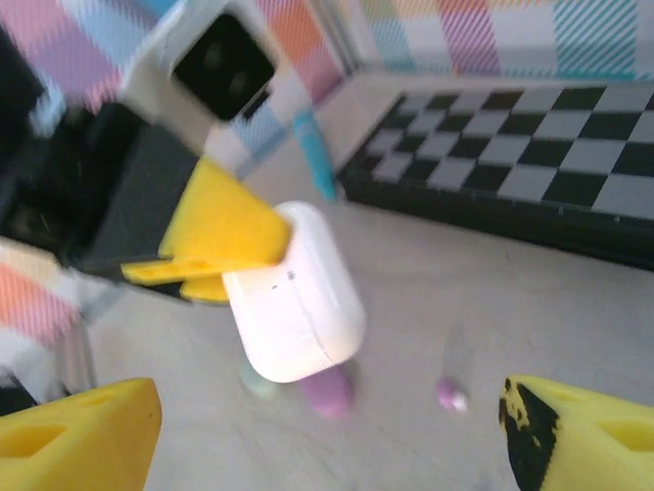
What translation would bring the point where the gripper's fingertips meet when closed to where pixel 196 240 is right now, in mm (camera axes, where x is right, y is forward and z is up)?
(-40, 31, 37)

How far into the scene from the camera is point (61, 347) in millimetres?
684

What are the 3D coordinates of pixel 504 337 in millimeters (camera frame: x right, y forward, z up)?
(151, 330, -75)

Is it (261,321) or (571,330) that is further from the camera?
(571,330)

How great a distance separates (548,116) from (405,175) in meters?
0.155

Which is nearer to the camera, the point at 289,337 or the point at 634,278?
the point at 289,337

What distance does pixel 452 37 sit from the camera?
614mm

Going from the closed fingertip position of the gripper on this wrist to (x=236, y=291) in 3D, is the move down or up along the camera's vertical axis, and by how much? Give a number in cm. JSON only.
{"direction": "up", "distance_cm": 2.0}

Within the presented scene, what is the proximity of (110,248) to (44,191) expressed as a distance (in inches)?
1.29

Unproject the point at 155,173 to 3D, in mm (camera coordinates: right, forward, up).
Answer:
(-56, 135, 25)

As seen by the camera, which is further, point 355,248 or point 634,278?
point 355,248

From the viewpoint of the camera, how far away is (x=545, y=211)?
33.9 cm

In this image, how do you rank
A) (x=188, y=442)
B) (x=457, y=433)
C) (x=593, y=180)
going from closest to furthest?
(x=457, y=433) → (x=593, y=180) → (x=188, y=442)

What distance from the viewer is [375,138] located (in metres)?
0.538

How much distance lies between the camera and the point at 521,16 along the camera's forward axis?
50.8cm

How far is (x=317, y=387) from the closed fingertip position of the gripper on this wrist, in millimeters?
279

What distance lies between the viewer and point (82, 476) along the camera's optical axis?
0.214 feet

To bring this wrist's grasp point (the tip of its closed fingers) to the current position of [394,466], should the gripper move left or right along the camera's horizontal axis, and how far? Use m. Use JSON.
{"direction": "right", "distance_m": 0.055}

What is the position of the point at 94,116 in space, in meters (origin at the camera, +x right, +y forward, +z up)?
(-0.086, 0.151, 0.050)

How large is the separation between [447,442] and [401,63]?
66.5 centimetres

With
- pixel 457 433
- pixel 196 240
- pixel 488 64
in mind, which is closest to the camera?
pixel 196 240

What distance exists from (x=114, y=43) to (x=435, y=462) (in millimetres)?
704

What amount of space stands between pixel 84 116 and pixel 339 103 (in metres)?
0.653

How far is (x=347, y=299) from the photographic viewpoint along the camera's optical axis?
129 millimetres

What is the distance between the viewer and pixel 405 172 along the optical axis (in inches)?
18.20

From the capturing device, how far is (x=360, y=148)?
1.771 ft

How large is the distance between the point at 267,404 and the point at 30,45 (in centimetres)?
59.4
